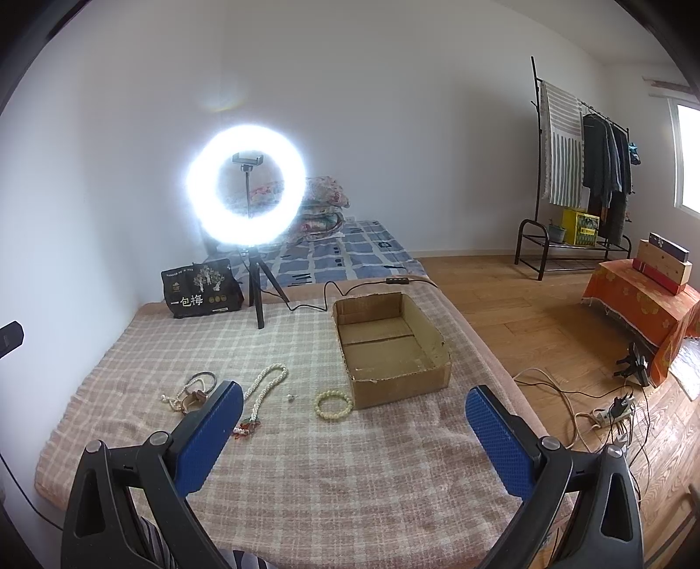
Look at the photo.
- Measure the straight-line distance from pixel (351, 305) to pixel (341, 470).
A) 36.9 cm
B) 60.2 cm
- A) 36.9 cm
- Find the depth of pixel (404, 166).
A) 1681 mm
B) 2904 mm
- A) 1681 mm
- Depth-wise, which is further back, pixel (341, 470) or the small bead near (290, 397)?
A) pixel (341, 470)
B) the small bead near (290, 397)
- B) the small bead near (290, 397)
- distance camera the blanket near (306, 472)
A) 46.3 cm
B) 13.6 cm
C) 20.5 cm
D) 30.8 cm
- D) 30.8 cm
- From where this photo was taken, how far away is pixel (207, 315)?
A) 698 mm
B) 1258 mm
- A) 698 mm
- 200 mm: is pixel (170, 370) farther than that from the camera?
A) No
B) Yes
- B) Yes
